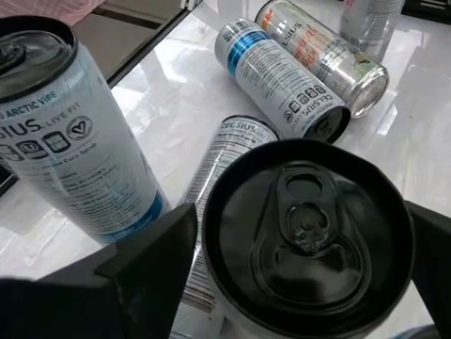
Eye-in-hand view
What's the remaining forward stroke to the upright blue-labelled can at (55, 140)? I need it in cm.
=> 2.1
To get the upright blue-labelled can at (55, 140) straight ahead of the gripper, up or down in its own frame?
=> up
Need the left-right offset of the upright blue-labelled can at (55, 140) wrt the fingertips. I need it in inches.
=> 3.7 to the left
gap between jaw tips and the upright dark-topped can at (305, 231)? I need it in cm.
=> 3.1
